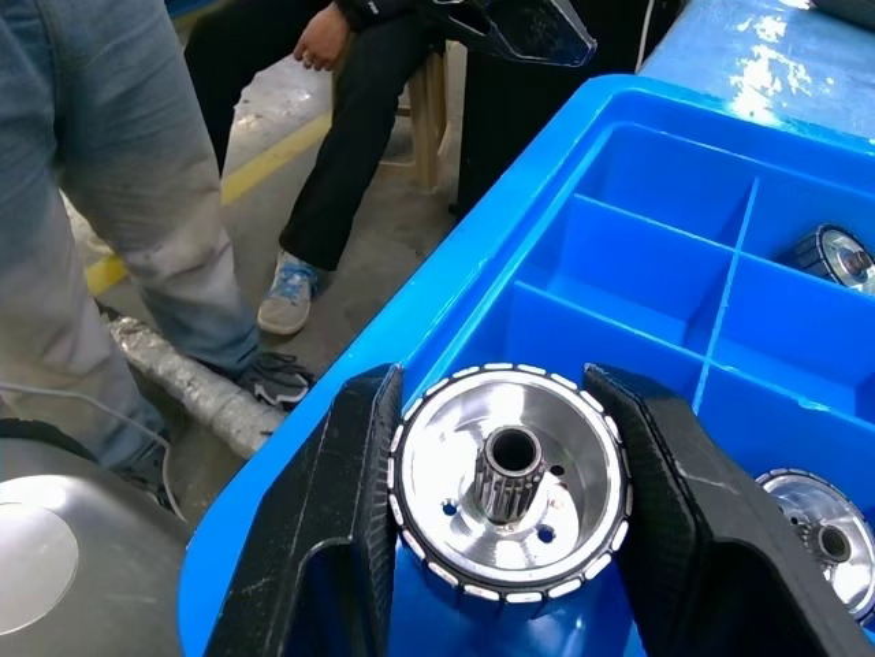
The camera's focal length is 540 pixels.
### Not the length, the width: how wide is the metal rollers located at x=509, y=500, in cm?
Probably around 3.5 centimetres.

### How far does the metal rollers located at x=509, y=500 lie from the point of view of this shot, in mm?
Its depth is about 75 millimetres.

